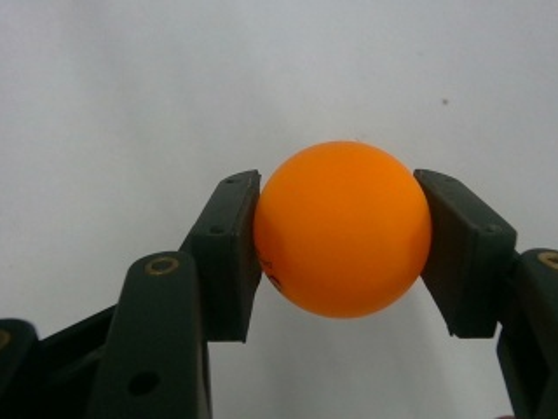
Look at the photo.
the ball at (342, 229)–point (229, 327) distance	1.3 inches
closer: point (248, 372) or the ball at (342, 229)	the ball at (342, 229)
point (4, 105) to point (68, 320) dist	4.1 inches
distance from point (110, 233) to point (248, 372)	3.4 inches
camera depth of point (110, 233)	6.8 inches
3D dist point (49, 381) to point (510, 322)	3.3 inches
